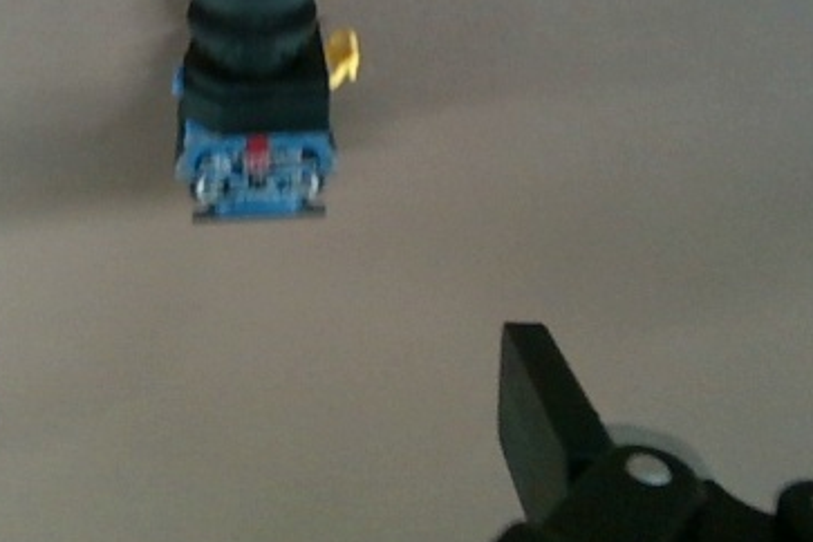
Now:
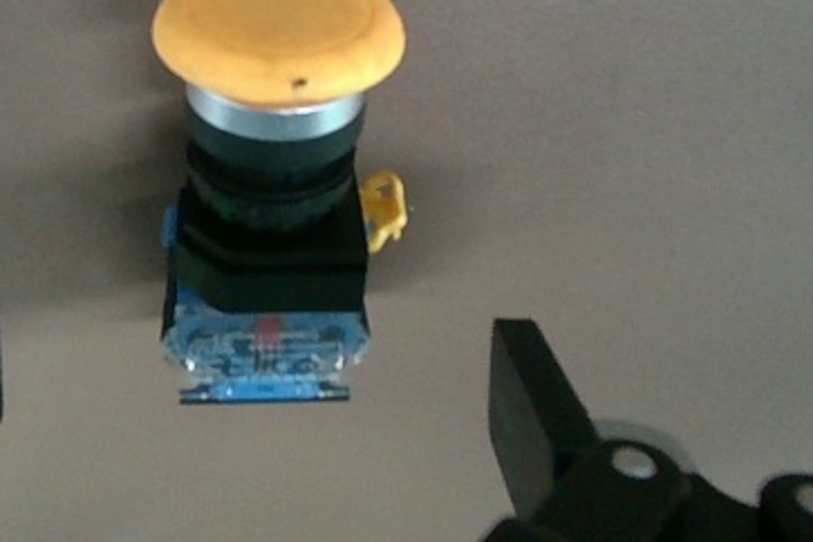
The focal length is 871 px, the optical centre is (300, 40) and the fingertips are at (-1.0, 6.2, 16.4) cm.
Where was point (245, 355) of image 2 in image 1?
[241, 175]
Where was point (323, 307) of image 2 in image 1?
[299, 128]
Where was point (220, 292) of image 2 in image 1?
[218, 119]
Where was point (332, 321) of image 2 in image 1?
[307, 141]
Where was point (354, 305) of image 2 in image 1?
[323, 126]
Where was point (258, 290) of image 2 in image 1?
[247, 114]
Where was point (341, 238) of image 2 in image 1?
[309, 72]
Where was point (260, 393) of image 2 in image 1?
[255, 210]
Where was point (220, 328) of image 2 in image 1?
[220, 149]
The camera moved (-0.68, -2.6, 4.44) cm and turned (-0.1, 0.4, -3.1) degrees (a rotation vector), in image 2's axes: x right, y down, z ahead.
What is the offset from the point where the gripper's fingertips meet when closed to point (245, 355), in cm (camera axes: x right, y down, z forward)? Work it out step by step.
Same point in image 1: (241, 175)
Lens distortion: small
With the camera's turn undone = (241, 175) rotated by (0.1, -0.4, 3.1) degrees = (228, 170)
Shift in y = 170 − 355 = -185 px
Pixels from centre = 170 − 40 = 130 px
Depth = (focal length × move down − pixels from centre × move ahead) ÷ shift = (871 × (-2.6) − 130 × 4.44) ÷ (-185) = (-2264.6 − 577.2) ÷ (-185) = -2841.8 ÷ (-185) = 15.4 cm
Right of the camera = (x − centre x) × depth ÷ focal length = (245 − 300) × 15.4 ÷ 871 = -1.0 cm
Down from the camera = (y − centre y) × depth ÷ focal length = (355 − 40) × 15.4 ÷ 871 = 5.6 cm
Offset = (right, down, depth) − fingertips = (-1.0, 5.6, 15.4) − (-1.0, 6.2, 16.4) = (0.0, -0.6, -1.0) cm
Would the fingertips close on that exact spot? yes
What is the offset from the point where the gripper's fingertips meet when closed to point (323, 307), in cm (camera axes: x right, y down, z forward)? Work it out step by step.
Same point in image 1: (299, 128)
Lens distortion: small
With the camera's turn undone = (299, 128) rotated by (0.1, -0.4, 3.1) degrees = (288, 126)
Shift in y = 126 − 307 = -181 px
Pixels from centre = 126 − 40 = 86 px
Depth = (focal length × move down − pixels from centre × move ahead) ÷ shift = (871 × (-2.6) − 86 × 4.44) ÷ (-181) = (-2264.6 − 381.84) ÷ (-181) = -2646.44 ÷ (-181) = 14.6 cm
Right of the camera = (x − centre x) × depth ÷ focal length = (323 − 300) × 14.6 ÷ 871 = 0.4 cm
Down from the camera = (y − centre y) × depth ÷ focal length = (307 − 40) × 14.6 ÷ 871 = 4.5 cm
Offset = (right, down, depth) − fingertips = (0.4, 4.5, 14.6) − (-1.0, 6.2, 16.4) = (1.4, -1.7, -1.8) cm
Would the fingertips close on that exact spot? no
